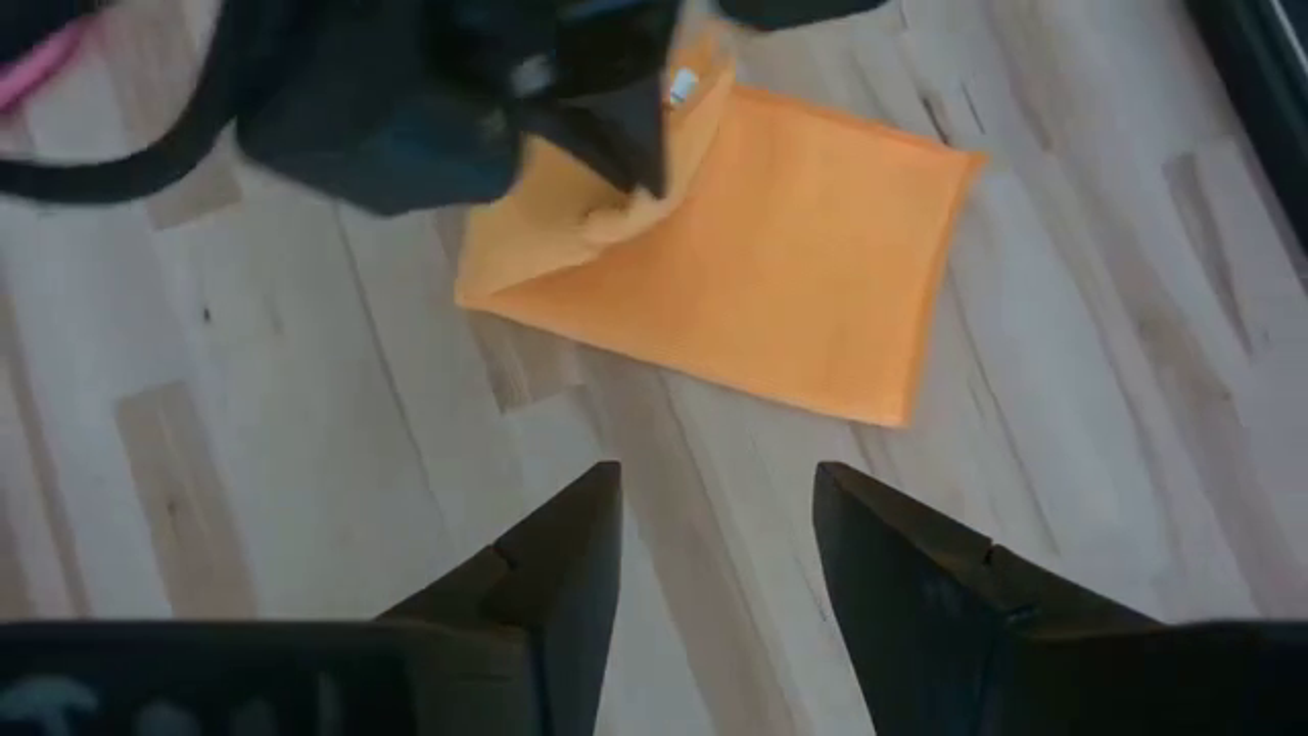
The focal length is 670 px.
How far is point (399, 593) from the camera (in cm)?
31.1
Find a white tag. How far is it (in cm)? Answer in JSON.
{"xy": [687, 88], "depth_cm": 27.5}
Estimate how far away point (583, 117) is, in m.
0.197
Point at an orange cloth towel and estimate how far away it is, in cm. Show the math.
Pixel: (757, 283)
Edges: (674, 367), (757, 91)
Size in the image = sqrt((757 - 674)^2 + (367 - 91)^2) = 288 px
Actual size ≈ 14.7 cm
Distance = focal length * actual size / size in the image = 670 * 14.7 / 288 = 34.2 cm
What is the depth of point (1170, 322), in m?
0.325
